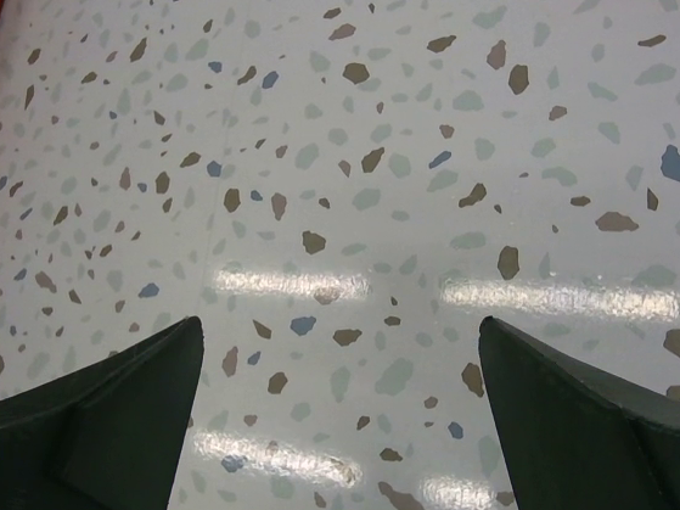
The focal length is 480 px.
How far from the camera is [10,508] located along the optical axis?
64 millimetres

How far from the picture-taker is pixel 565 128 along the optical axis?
0.287 m

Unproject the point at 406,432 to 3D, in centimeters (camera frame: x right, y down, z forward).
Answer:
(3.9, 10.5, 27.9)

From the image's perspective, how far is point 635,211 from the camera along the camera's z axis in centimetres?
26.3

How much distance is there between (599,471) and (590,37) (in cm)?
29.6

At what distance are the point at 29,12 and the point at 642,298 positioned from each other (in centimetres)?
61.5

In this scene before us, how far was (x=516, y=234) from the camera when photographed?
28.3cm

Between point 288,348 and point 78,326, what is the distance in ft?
0.630

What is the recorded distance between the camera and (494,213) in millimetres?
290

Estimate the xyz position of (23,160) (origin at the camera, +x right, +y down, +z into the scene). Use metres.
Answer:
(-0.302, -0.090, 0.459)

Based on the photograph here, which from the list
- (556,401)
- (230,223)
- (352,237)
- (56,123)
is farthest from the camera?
(56,123)

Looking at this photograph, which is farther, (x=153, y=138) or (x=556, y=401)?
(x=153, y=138)

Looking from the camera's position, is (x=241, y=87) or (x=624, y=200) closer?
(x=624, y=200)

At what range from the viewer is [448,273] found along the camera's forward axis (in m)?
0.292

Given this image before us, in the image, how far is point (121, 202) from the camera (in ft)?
1.314

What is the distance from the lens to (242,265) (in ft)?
1.131

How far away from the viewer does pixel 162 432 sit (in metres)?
0.115

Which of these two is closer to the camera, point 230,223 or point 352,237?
point 352,237

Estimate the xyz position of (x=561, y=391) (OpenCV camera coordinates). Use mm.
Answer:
(44, 27, 92)

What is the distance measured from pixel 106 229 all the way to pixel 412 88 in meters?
0.271

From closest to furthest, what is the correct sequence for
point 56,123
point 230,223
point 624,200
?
1. point 624,200
2. point 230,223
3. point 56,123

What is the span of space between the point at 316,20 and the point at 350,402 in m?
0.283

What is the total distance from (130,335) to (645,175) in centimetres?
36.3
